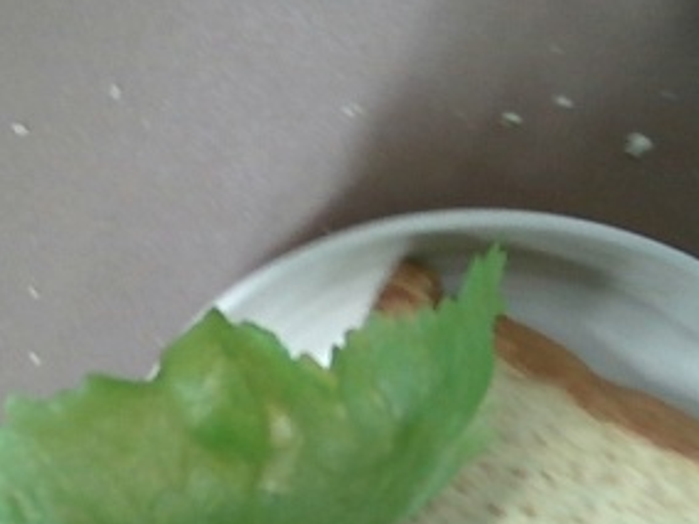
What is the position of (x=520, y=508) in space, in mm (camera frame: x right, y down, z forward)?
(42, 61, 236)

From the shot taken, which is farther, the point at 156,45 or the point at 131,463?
the point at 156,45

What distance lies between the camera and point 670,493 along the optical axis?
226 mm

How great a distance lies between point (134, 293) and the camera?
0.857 ft

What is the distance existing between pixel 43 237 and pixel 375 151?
9.7cm

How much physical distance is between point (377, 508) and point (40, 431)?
0.175ft

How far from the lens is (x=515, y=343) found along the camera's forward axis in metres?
0.226

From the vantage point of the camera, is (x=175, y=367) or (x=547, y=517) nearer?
(x=175, y=367)

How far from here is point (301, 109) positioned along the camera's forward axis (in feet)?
0.773

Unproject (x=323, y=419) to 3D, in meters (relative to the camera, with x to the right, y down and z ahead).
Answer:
(-0.004, 0.024, 0.146)

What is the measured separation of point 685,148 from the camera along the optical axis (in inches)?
8.67

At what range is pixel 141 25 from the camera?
236 millimetres

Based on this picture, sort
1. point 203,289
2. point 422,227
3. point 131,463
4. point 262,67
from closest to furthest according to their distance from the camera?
1. point 131,463
2. point 422,227
3. point 262,67
4. point 203,289

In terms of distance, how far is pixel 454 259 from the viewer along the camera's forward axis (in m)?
0.225

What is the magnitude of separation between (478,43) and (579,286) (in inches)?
2.43

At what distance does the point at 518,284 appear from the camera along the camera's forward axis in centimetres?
23.0

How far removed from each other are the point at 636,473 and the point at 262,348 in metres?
0.120

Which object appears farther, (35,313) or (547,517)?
(35,313)

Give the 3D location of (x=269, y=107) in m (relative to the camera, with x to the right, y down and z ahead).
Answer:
(-0.020, -0.038, 0.237)

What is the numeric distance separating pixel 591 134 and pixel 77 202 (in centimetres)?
13.4

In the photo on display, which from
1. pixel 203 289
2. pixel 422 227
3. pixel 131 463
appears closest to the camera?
pixel 131 463

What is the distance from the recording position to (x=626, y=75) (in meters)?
0.218
